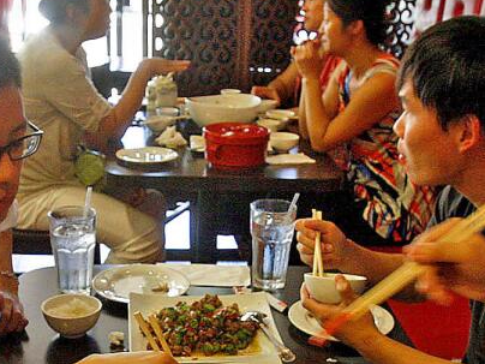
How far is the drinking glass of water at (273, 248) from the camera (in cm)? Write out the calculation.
Edges: (273, 198), (273, 290)
Physical span ≈ 23.3 cm
Span in pixels = 290 − 198 = 92 px
Focal length ≈ 790 px
Distance = focal length × physical span ÷ span in pixels = 790 × 23.3 ÷ 92 = 200.1 cm
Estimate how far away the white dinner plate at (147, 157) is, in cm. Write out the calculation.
Edges: (116, 158), (179, 155)
Physical span ≈ 26.4 cm
Span in pixels = √((179 − 116)² + (158 − 155)²) = 63 px
Distance = focal length × physical span ÷ span in pixels = 790 × 26.4 ÷ 63 = 331.0 cm
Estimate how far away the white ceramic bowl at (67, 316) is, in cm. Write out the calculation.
Edges: (41, 310), (101, 310)
Physical span ≈ 13.5 cm
Span in pixels = 101 − 41 = 60 px
Distance = focal length × physical span ÷ span in pixels = 790 × 13.5 ÷ 60 = 177.8 cm
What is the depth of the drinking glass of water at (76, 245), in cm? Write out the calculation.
Edges: (72, 206), (72, 293)
Physical span ≈ 21.7 cm
Span in pixels = 293 − 206 = 87 px
Distance = focal length × physical span ÷ span in pixels = 790 × 21.7 ÷ 87 = 197.0 cm
